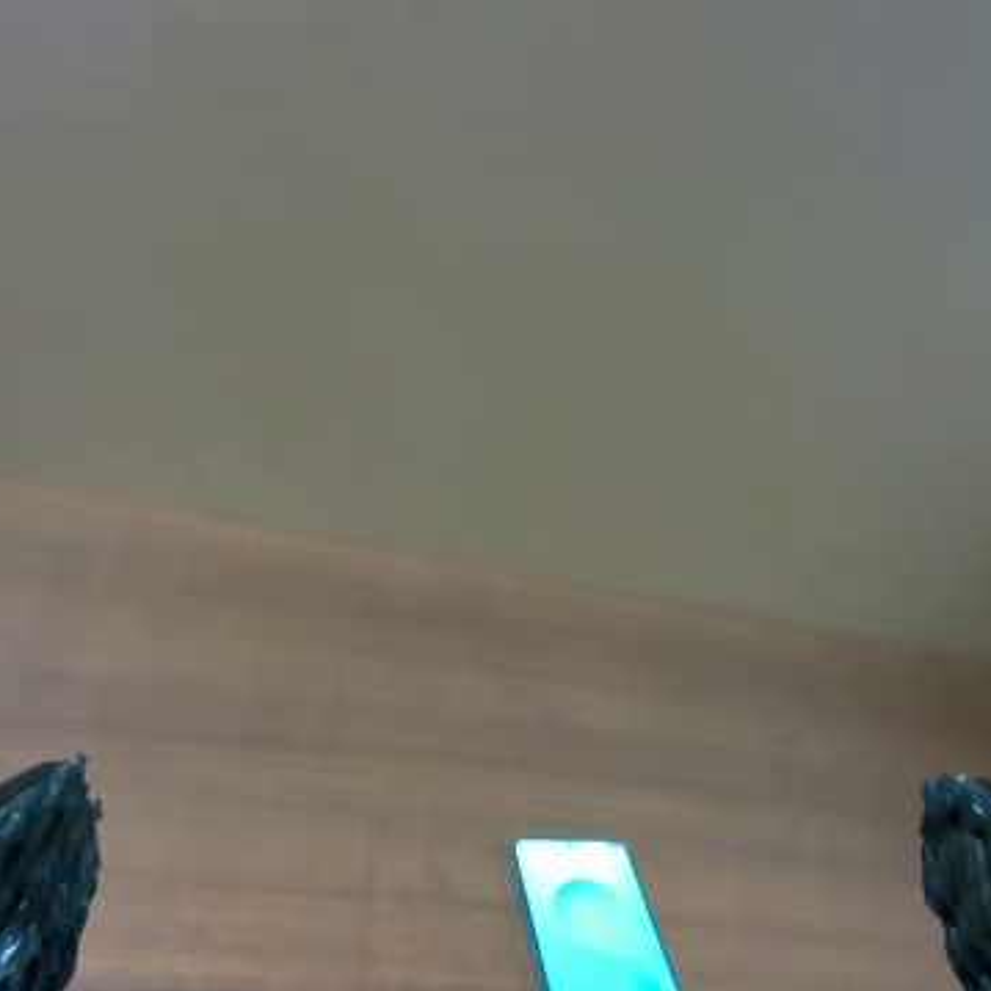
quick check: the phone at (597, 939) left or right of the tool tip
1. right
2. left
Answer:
1
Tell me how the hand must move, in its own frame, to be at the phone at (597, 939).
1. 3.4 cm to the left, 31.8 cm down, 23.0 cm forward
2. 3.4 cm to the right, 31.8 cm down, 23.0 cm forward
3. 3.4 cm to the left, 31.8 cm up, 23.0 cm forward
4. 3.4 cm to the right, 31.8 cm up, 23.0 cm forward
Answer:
2
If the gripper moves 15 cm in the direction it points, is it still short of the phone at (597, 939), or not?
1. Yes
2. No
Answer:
1
